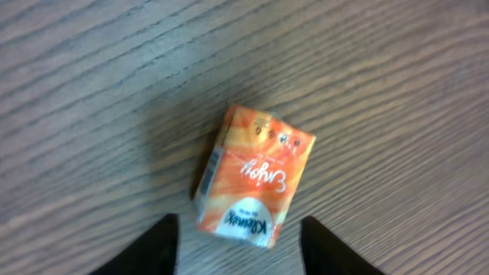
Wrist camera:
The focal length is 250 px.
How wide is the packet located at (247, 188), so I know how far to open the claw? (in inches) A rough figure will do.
2 in.

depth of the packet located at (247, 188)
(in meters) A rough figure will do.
0.14 m.

